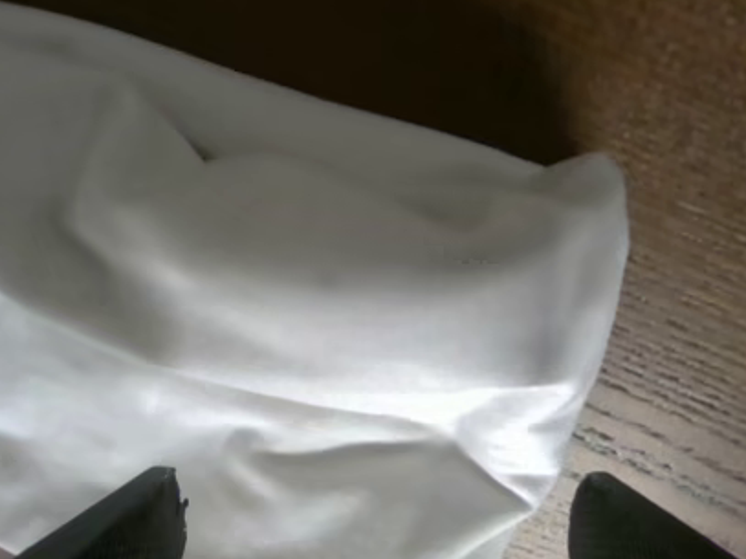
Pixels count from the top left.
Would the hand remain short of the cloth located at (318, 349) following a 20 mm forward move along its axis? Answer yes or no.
Yes
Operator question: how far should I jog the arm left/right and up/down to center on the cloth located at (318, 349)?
Left: 12 mm and up: 10 mm
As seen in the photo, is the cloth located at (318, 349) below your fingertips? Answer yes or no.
No
